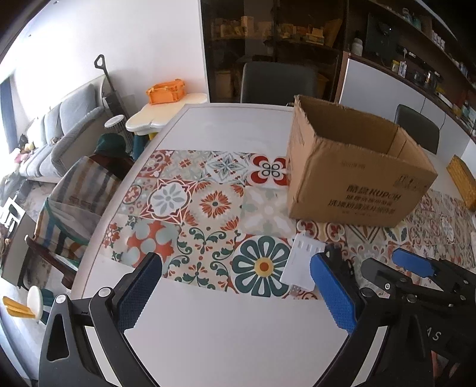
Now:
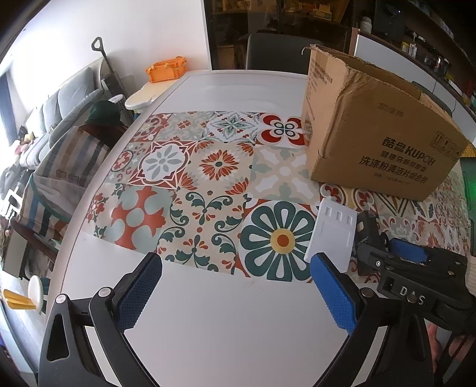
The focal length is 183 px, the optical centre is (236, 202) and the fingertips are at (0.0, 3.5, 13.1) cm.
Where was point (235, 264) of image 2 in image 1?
[228, 284]
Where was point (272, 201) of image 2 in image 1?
[256, 235]
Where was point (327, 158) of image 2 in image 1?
[300, 202]
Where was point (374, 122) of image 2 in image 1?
[338, 175]
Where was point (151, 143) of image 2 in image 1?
[157, 180]
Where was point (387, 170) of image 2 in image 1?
[353, 208]
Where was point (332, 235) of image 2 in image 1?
[302, 263]
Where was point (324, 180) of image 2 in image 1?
[300, 217]
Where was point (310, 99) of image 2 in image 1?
[291, 148]
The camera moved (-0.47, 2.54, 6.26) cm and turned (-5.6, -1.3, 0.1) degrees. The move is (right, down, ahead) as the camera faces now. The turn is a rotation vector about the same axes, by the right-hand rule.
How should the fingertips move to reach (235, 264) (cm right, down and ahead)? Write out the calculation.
In image 1: (228, 284)
Lens distortion: small
With the camera's turn undone = (228, 284) rotated by (5.6, 1.3, -0.1) degrees = (233, 263)
Disparity in x = 233 − 235 = -2 px, too small to triangulate
Depth by eye ≈ 17.7 cm
Right of the camera ≈ 0.0 cm
Down from the camera ≈ 6.2 cm
From the fingertips = (right, down, depth) − fingertips = (0.0, 6.2, 17.7) − (0.0, 3.5, 13.1) = (0.0, 2.7, 4.6) cm
Between the fingers? no
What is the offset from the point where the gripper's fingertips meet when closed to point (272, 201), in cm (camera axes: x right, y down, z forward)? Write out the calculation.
In image 1: (256, 235)
Lens distortion: too large to triangulate
Depth by eye ≈ 21.4 cm
Right of the camera = (x − centre x) × depth / focal length = (272 − 236) × 21.4 / 183 = 4.2 cm
Down from the camera = (y − centre y) × depth / focal length = (201 − 202) × 21.4 / 183 = -0.1 cm
From the fingertips = (right, down, depth) − fingertips = (4.2, -0.1, 21.4) − (0.0, 3.5, 13.1) = (4.2, -3.6, 8.3) cm
Between the fingers? no
